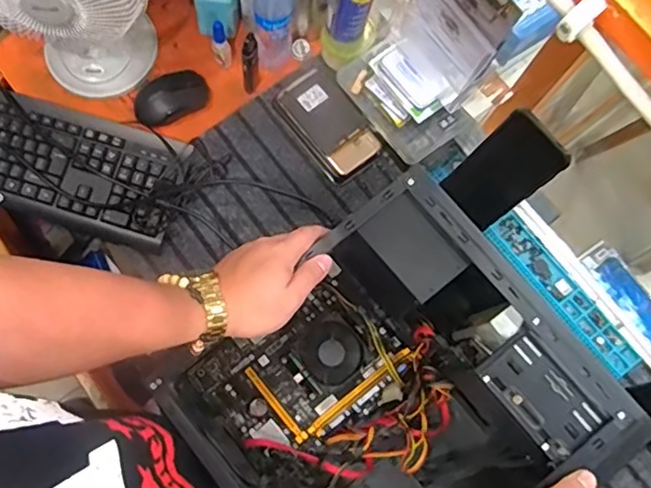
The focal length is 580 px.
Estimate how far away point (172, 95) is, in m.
0.744
